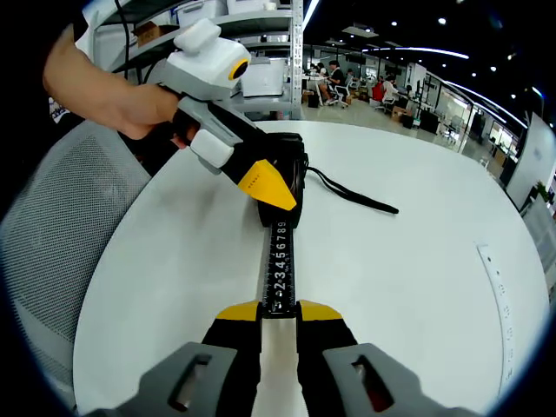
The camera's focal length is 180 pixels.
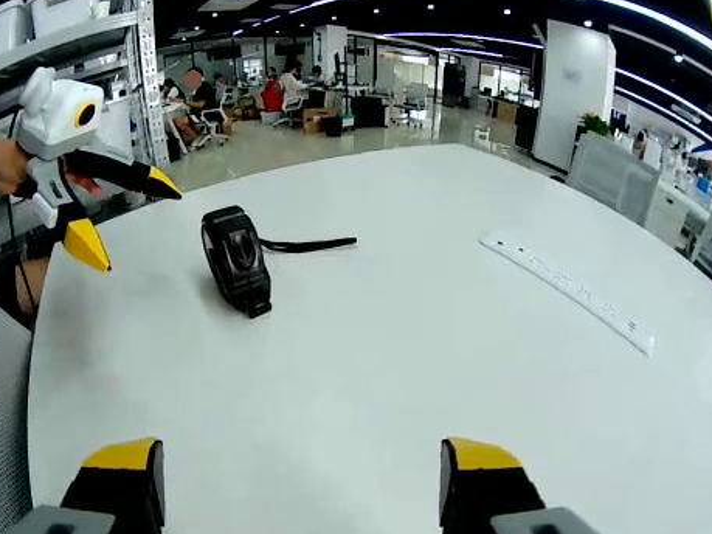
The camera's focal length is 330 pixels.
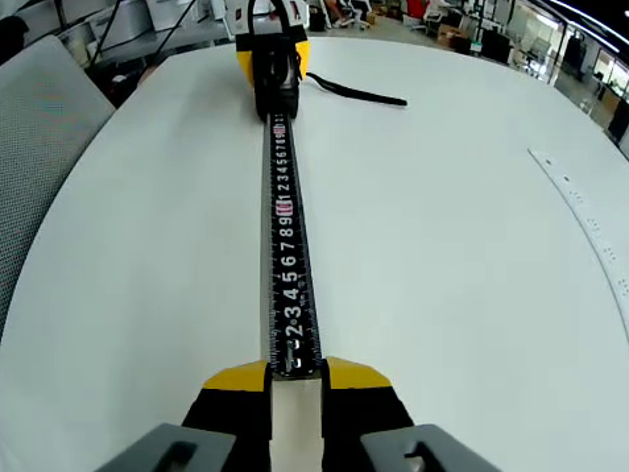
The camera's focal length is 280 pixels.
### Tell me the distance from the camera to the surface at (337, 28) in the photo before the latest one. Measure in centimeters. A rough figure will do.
500 cm

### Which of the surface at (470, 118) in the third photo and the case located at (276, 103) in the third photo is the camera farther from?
the surface at (470, 118) in the third photo

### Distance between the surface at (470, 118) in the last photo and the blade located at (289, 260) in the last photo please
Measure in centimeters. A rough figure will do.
32 cm

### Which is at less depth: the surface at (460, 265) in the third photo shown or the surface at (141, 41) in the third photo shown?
the surface at (460, 265) in the third photo shown

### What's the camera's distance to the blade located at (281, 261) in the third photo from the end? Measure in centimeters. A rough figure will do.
14 cm

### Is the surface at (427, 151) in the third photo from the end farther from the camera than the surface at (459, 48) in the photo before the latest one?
no

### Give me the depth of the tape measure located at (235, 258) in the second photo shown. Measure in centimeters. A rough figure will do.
28 cm

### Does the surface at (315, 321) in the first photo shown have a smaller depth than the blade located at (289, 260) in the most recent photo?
yes

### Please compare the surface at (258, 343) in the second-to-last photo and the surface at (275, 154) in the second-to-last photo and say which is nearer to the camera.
the surface at (258, 343) in the second-to-last photo

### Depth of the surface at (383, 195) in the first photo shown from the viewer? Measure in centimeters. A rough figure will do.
24 cm

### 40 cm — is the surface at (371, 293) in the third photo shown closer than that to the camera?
yes

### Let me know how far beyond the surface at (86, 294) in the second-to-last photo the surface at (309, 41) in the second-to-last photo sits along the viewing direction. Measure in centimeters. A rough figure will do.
500 cm

